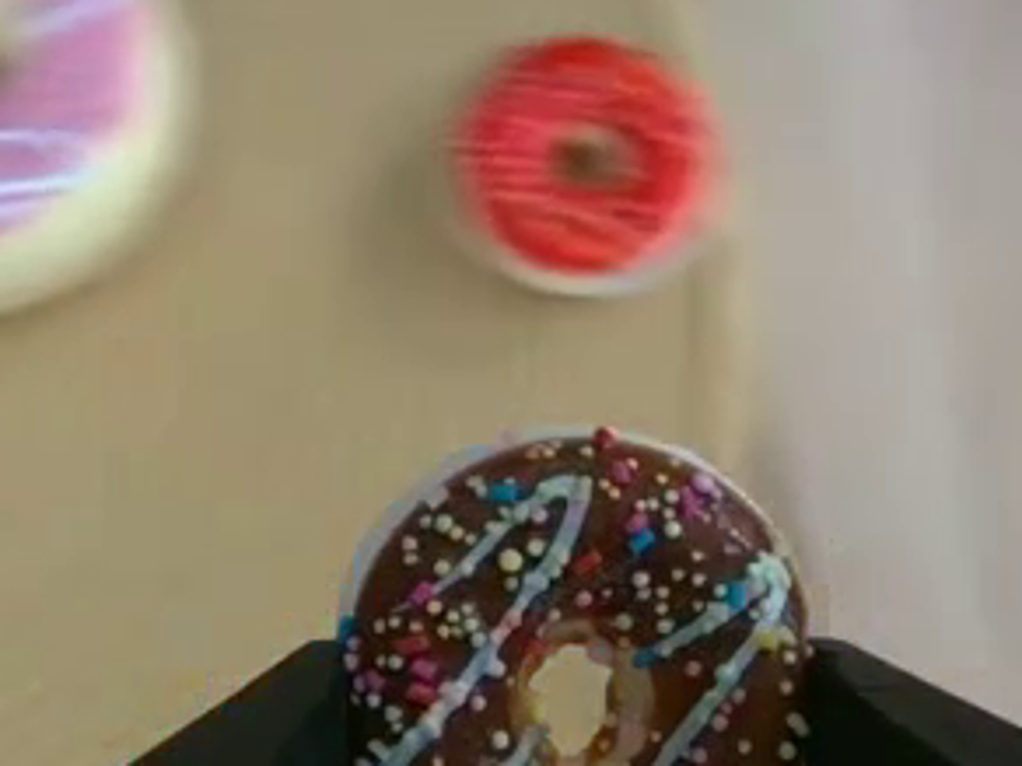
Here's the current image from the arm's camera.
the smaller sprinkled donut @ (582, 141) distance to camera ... 0.208 m
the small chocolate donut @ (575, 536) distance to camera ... 0.098 m
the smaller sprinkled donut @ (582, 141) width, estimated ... 0.047 m
